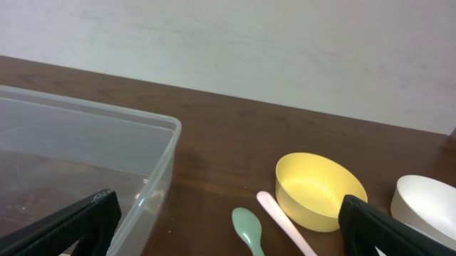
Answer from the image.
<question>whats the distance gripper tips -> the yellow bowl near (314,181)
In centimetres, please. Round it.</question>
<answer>30 cm</answer>
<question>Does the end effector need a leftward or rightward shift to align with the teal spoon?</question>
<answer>right</answer>
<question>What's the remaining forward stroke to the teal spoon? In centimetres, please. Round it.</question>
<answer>14 cm</answer>
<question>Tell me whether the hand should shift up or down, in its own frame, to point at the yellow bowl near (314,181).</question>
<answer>down</answer>
